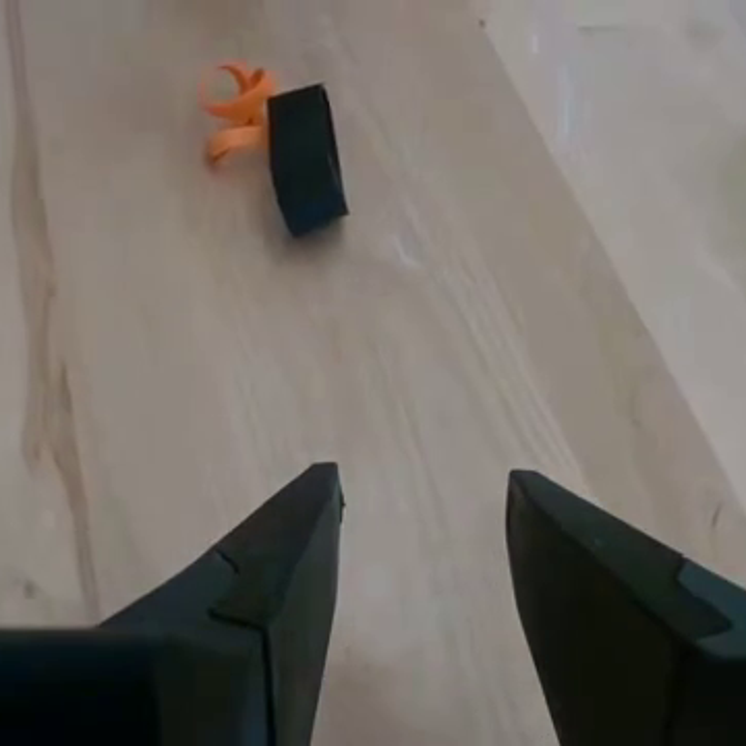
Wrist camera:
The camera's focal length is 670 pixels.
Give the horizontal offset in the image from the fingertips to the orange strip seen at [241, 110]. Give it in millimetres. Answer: left: 55 millimetres
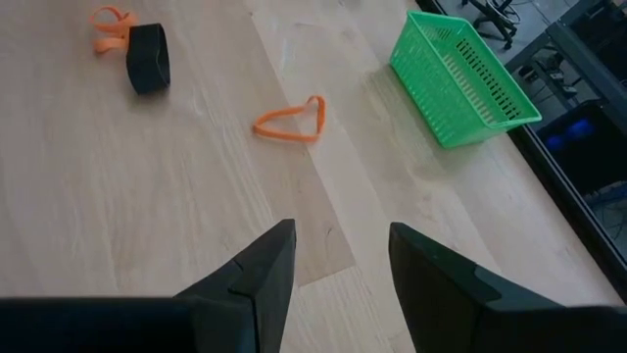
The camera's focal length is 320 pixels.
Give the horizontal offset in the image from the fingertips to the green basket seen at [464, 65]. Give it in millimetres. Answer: right: 173 millimetres
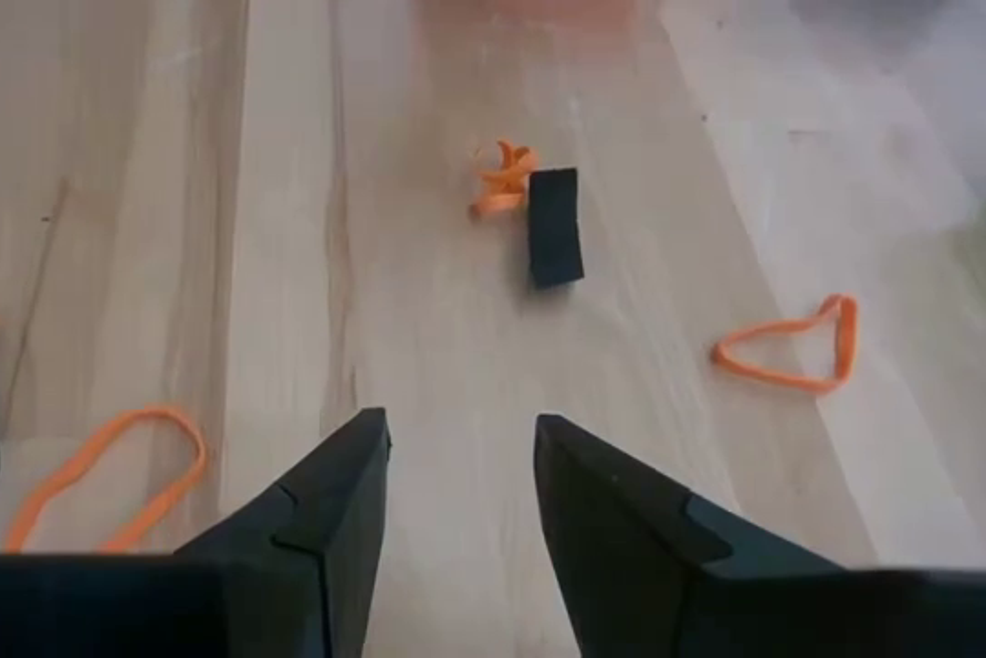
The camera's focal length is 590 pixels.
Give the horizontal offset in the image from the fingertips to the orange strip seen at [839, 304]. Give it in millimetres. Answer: right: 180 millimetres
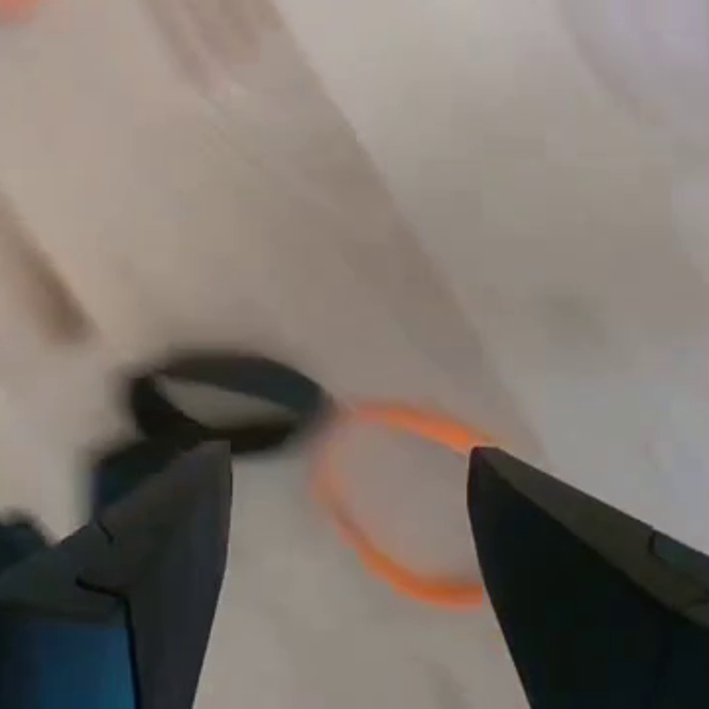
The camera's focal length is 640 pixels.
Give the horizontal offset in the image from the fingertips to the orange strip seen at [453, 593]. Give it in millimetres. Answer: right: 33 millimetres
